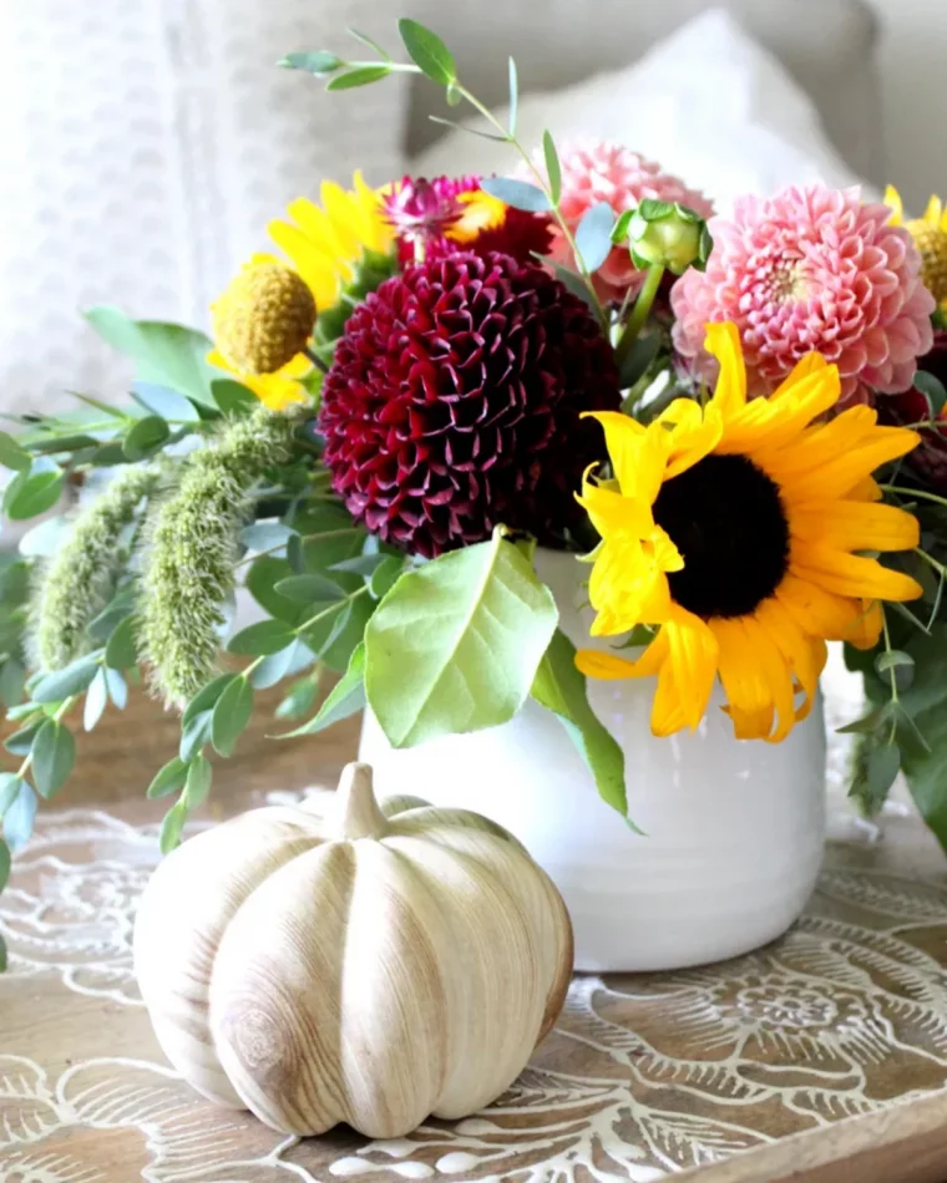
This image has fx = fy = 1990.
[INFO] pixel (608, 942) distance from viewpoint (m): 0.677
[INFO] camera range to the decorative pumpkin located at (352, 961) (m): 0.558
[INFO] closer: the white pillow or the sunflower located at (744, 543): sunflower
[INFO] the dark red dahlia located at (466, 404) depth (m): 0.602
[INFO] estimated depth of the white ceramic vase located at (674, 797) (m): 0.669
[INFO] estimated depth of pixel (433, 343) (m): 0.609
